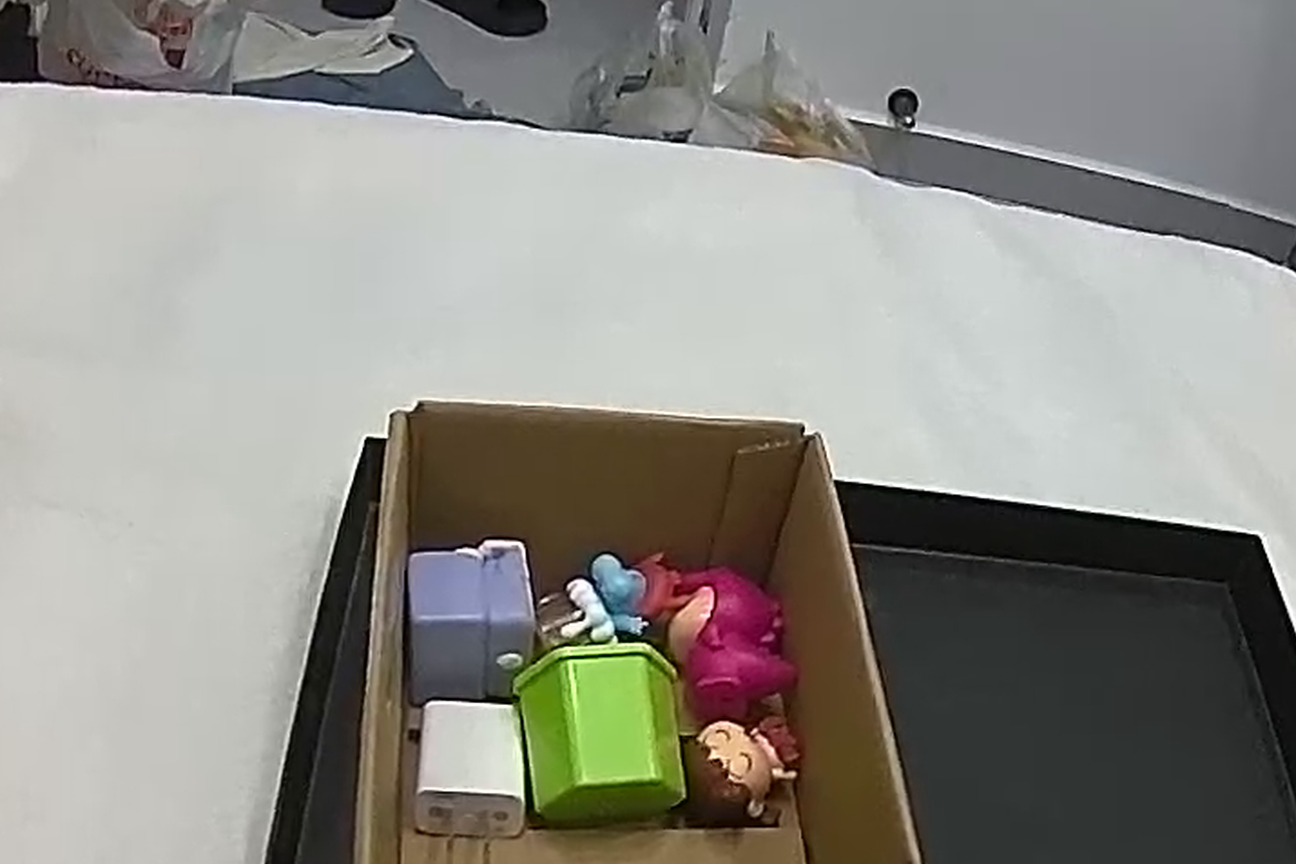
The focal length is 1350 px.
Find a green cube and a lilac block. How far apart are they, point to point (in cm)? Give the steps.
Green cube: at (597, 732), depth ≈ 43.0 cm
Lilac block: at (466, 634), depth ≈ 45.4 cm
Difference in the image plane ≈ 5.7 cm
Depth difference = 45.4 − 43.0 = 2.4 cm
Distance = √(difference in the image plane² + depth difference²) = √(5.7² + 2.4²) = 6.2 cm
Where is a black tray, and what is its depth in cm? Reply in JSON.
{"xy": [1121, 765], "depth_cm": 53.4}
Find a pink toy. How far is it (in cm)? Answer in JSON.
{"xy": [718, 618], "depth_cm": 48.9}
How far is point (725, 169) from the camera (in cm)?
81.1
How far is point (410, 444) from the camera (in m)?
0.46
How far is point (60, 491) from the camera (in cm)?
53.5
